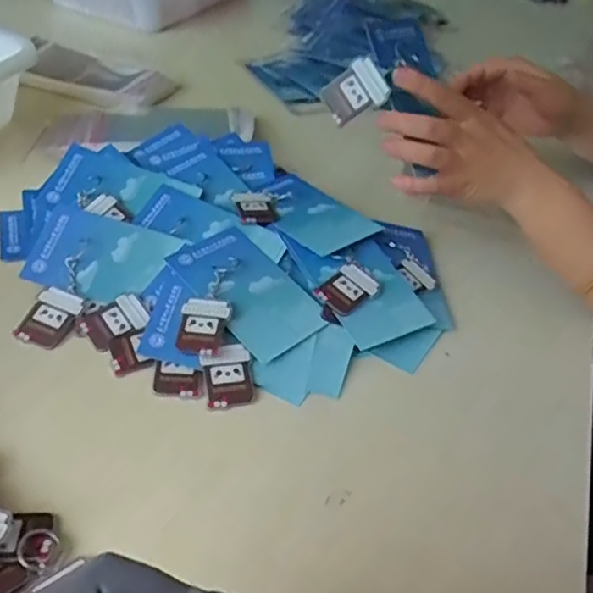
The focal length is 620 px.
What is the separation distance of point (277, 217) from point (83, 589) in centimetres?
42.9

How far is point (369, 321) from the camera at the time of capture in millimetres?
529

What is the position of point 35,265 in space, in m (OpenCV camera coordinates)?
(-0.229, -0.027, 0.545)

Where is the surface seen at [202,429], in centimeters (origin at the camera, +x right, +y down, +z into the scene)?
(-6.9, 9.8, 45.7)

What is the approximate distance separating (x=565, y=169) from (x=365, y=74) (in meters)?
0.381

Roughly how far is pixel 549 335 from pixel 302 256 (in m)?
0.242

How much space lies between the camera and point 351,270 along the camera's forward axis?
0.557 meters

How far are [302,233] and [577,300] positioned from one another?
26.6 centimetres

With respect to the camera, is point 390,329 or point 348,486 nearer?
point 348,486

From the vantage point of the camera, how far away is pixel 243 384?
48.2 cm

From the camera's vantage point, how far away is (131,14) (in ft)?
3.541

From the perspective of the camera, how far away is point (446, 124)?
519 millimetres

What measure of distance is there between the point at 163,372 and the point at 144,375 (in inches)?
0.56

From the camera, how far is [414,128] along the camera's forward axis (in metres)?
0.519

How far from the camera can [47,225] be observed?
1.874 feet

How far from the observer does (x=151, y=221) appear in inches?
22.84

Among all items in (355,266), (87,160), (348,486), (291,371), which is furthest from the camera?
(87,160)

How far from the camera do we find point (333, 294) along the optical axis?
0.536 metres

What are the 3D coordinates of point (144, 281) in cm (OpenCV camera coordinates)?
(-13.2, -1.3, 54.0)

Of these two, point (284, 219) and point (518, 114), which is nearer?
point (284, 219)

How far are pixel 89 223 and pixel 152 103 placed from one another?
330mm

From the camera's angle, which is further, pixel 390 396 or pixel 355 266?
pixel 355 266

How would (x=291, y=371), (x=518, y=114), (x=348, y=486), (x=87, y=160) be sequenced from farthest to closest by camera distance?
1. (x=518, y=114)
2. (x=87, y=160)
3. (x=291, y=371)
4. (x=348, y=486)
